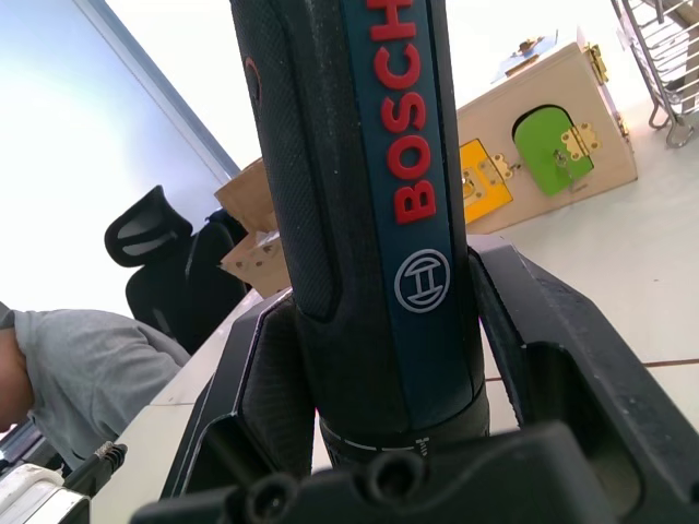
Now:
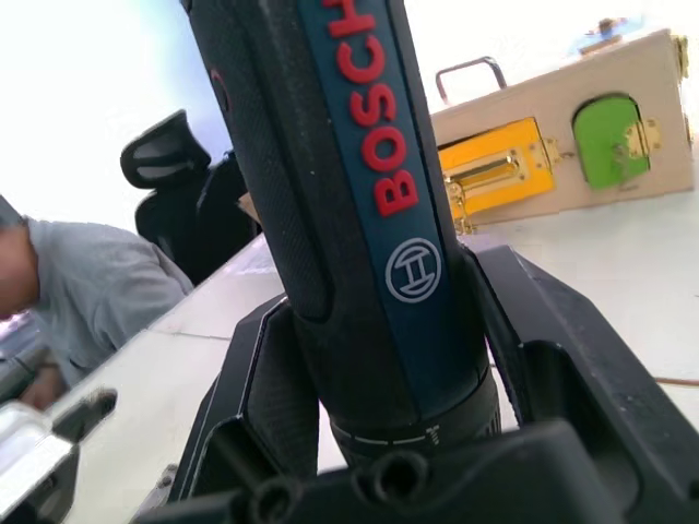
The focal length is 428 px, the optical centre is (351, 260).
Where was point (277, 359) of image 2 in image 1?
on the gripper
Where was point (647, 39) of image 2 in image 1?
[560, 54]
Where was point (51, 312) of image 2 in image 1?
[48, 409]
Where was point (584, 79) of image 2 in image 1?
[514, 97]
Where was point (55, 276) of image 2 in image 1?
[45, 373]
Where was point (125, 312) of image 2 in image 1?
[122, 398]
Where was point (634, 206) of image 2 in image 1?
[589, 204]
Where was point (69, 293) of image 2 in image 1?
[62, 387]
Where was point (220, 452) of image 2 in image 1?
on the gripper
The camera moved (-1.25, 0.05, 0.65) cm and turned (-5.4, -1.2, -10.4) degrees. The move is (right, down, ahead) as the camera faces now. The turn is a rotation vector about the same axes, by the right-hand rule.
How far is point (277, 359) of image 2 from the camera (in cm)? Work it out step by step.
Match in image 1: it moves with the camera, so can't triangulate
Estimated depth ~ 7.3 cm
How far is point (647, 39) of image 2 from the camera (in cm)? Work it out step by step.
Match in image 1: (560, 54)
Lens distortion: small
With the camera's turn undone = (560, 54) rotated by (5.4, 1.2, 10.4) degrees = (621, 45)
Disparity in x = 621 - 647 = -26 px
Pixels from centre = 621 - 351 = 270 px
Depth = (focal length * move right - pixels from centre * move ahead) / disparity = (428 * (-1.25) - 270 * 0.65) / (-26) = (-535 - 175.5) / (-26) = -710.5 / (-26) = 27.3 cm
